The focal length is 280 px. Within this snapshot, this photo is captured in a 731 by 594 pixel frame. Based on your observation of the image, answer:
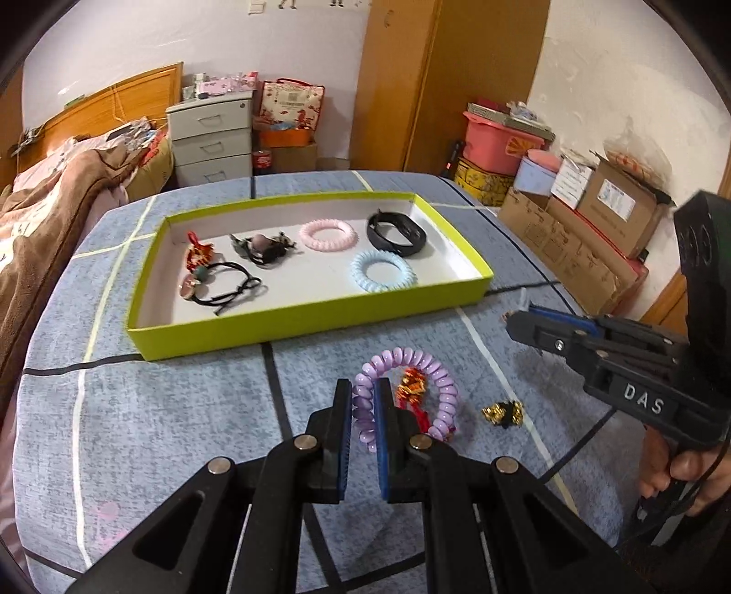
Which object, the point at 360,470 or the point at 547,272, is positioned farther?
the point at 547,272

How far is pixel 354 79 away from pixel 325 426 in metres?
1.86

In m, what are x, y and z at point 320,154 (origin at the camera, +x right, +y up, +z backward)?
(-0.263, 1.030, -1.591)

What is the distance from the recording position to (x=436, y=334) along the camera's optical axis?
20.5cm

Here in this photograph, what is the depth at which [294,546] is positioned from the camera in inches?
1.65

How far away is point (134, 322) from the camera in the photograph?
140 mm

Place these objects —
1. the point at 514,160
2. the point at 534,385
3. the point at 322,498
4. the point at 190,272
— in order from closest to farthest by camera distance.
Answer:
1. the point at 322,498
2. the point at 534,385
3. the point at 190,272
4. the point at 514,160

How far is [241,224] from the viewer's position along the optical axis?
253mm

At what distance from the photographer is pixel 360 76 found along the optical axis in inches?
47.57

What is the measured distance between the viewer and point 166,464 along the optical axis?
113 millimetres

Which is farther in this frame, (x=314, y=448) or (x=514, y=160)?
(x=514, y=160)

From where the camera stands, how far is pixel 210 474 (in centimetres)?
5.7

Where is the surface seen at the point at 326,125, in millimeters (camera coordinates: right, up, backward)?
(-214, 1174, -1451)

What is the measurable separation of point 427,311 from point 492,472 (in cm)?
16.1

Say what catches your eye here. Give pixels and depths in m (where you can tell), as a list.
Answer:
- green tray (311, 319): 0.175 m
- purple coil bracelet (414, 398)

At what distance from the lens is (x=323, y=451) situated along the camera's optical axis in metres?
0.07

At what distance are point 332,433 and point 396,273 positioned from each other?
7.15 inches

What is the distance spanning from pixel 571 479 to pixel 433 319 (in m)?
0.17
